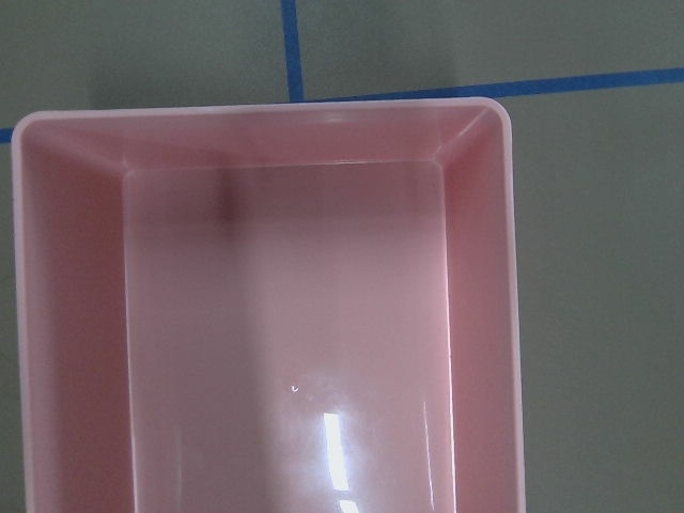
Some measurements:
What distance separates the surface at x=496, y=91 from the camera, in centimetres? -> 34.9
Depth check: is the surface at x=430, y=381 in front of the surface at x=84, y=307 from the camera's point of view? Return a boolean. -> false
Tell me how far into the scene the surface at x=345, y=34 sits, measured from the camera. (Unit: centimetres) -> 34.7
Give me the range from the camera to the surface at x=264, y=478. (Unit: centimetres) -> 34.3
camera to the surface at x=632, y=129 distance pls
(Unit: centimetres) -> 35.0
